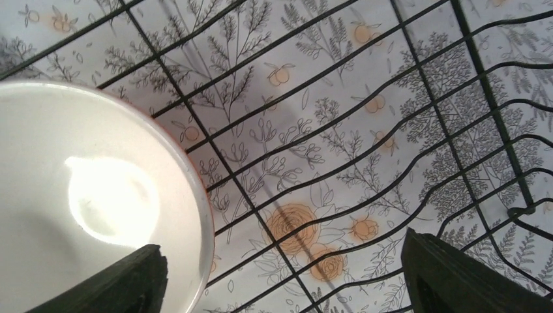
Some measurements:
[request] If the image were cropped to keep only x >= width / 2, would the part of the dish rack at column 480, row 78 be cut out?
[reply] no
[request] Scanning sideways across the image, starting from which edge, right or left, would the white bowl at column 102, row 192 turn up later?
[reply] right
